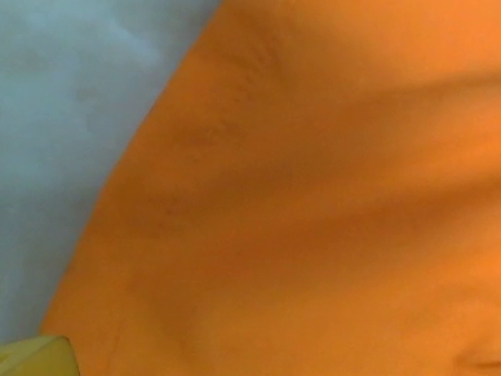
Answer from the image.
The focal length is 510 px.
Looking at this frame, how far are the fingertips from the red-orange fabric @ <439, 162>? approximately 10.1 cm
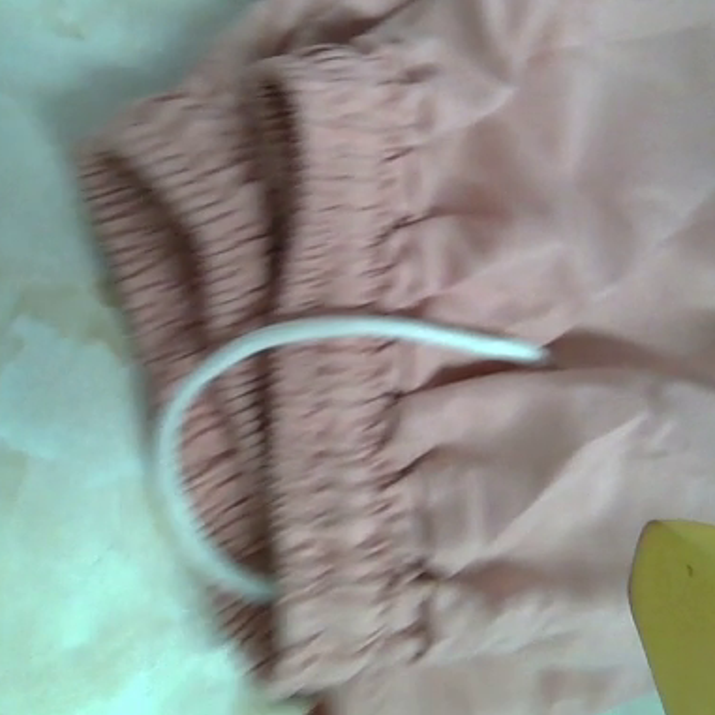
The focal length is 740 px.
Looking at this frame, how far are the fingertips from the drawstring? approximately 11.0 cm
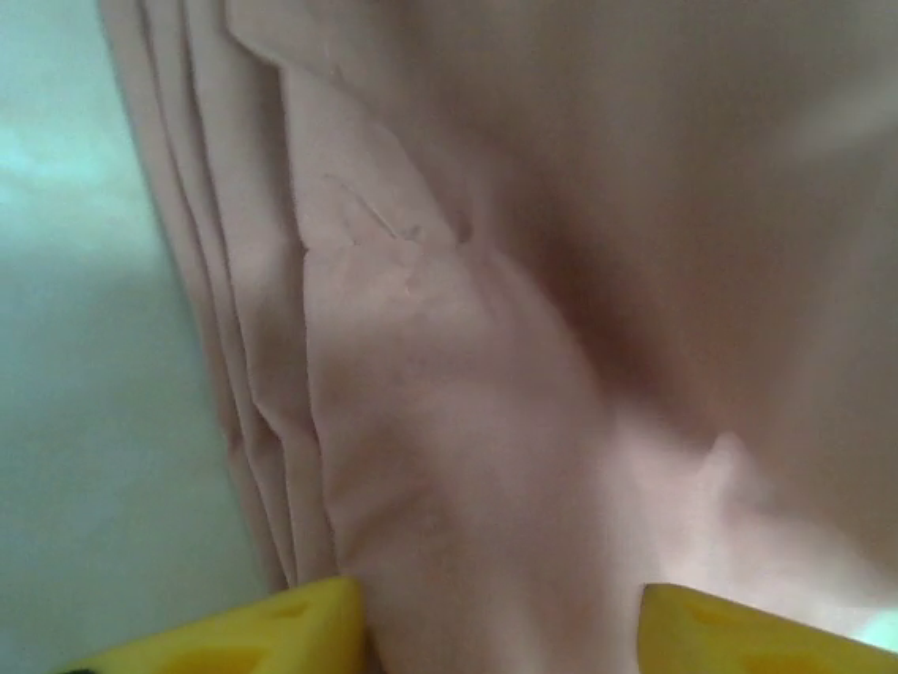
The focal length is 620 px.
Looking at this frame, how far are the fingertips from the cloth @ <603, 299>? approximately 7.3 cm
